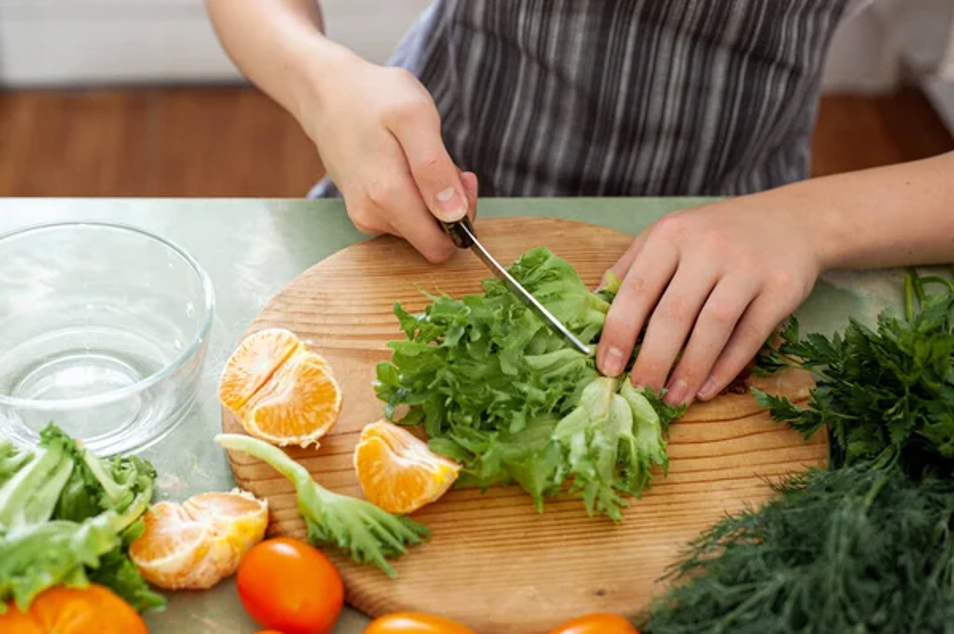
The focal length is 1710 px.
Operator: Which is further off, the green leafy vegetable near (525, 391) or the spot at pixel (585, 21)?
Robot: the spot at pixel (585, 21)
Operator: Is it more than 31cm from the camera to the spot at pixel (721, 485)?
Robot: yes
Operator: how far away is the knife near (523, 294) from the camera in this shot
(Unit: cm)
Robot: 81cm
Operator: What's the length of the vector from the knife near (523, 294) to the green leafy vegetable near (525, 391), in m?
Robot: 0.06m
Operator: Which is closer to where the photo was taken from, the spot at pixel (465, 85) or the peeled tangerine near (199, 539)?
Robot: the peeled tangerine near (199, 539)
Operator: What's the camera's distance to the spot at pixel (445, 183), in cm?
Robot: 83cm
